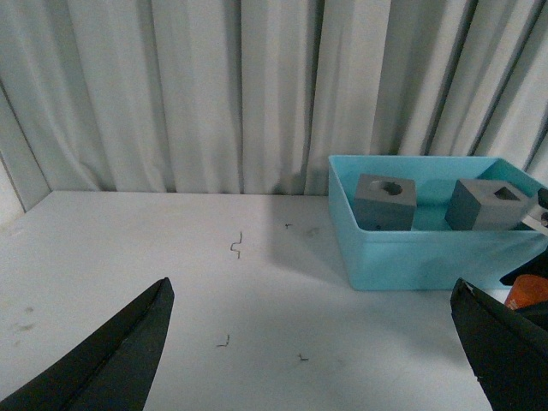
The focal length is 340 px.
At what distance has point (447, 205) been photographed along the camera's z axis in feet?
2.134

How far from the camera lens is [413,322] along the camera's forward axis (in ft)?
1.371

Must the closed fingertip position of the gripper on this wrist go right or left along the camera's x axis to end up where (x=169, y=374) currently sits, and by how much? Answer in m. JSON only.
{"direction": "left", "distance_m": 0.118}

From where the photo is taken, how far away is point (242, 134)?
60.6 centimetres

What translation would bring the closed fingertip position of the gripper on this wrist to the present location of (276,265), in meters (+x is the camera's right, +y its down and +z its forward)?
(-0.005, 0.060, 0.403)

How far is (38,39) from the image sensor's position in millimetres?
512

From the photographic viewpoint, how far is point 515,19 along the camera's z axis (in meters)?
0.496

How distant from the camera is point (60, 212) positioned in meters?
0.612

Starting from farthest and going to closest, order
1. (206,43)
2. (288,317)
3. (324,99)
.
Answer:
(324,99), (206,43), (288,317)

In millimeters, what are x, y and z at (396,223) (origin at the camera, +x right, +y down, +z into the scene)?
(183, 20, 508)

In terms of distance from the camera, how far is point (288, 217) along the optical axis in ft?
2.014

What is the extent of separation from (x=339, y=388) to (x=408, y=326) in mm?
125

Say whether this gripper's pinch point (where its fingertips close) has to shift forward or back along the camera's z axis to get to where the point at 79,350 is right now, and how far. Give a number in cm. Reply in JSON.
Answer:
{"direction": "back", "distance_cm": 3.2}

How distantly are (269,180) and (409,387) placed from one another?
42.3 cm

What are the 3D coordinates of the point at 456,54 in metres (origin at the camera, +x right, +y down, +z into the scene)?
(0.295, -0.251, 0.545)

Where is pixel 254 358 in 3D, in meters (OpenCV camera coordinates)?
(-0.021, 0.161, 0.372)

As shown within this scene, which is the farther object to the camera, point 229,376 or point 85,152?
point 85,152

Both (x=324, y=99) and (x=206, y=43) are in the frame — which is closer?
(x=206, y=43)

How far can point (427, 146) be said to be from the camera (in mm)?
636

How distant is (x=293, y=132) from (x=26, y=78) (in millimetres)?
437

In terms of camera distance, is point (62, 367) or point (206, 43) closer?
point (62, 367)

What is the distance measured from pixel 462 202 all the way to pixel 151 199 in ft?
1.812

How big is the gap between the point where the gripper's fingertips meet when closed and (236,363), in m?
0.305

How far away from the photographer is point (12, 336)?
1.283 ft

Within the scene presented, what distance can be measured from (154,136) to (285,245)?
306 mm

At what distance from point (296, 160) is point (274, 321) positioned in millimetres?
320

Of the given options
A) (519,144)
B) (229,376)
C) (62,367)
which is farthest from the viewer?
(519,144)
